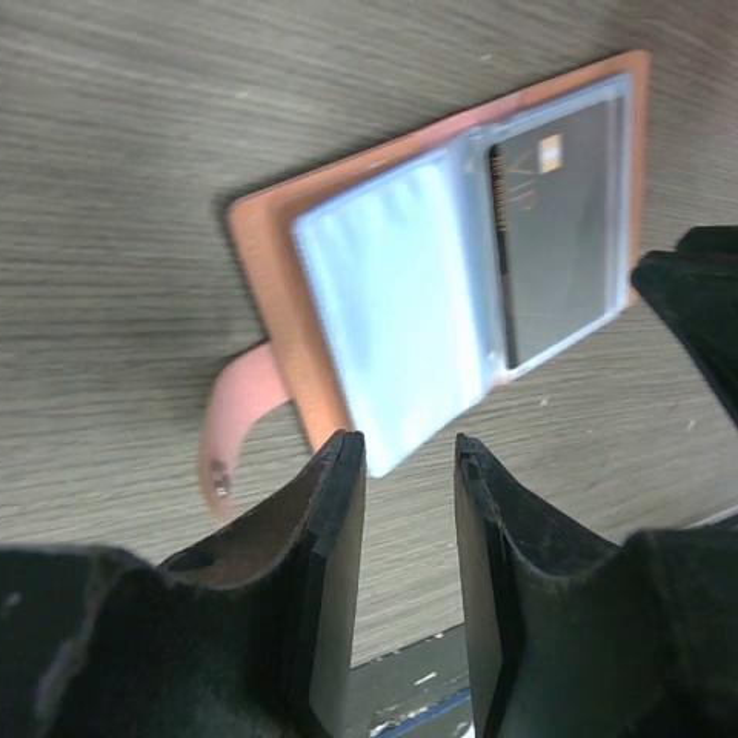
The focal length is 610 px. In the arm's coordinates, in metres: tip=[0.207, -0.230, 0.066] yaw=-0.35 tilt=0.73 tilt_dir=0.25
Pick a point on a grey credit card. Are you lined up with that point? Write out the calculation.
Grey credit card: pixel (558, 169)
Spot straight below the gripper: (320, 377)
Gap right in the image ≈ 0.091 m
Gap up in the image ≈ 0.052 m
Image right, in the arm's axes = (cos(yaw), sin(yaw)) = (cos(-0.35), sin(-0.35)) = (0.939, -0.343)
Image up, in the arm's axes = (-sin(yaw), cos(yaw)) = (0.343, 0.939)
Move = gap right · image right + gap up · image up = 0.091 · (0.939, -0.343) + 0.052 · (0.343, 0.939) = (0.103, 0.018) m
New position = tip + move = (0.207, -0.230) + (0.103, 0.018) = (0.310, -0.212) m
Length of the move = √(0.103² + 0.018²) = 0.105 m
Lined up (within 0.02 m)? 0.105 ≥ 0.02, so no
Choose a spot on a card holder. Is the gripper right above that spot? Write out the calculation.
Card holder: pixel (391, 291)
Spot straight below the gripper: (320, 377)
Gap right in the image ≈ 0.023 m
Gap up in the image ≈ 0.023 m
Image right, in the arm's axes = (cos(yaw), sin(yaw)) = (cos(-0.35), sin(-0.35)) = (0.939, -0.343)
Image up, in the arm's axes = (-sin(yaw), cos(yaw)) = (0.343, 0.939)
Move = gap right · image right + gap up · image up = 0.023 · (0.939, -0.343) + 0.023 · (0.343, 0.939) = (0.029, 0.014) m
New position = tip + move = (0.207, -0.230) + (0.029, 0.014) = (0.236, -0.216) m
Length of the move = √(0.029² + 0.014²) = 0.032 m
Lined up (within 0.02 m)? 0.032 ≥ 0.02, so no
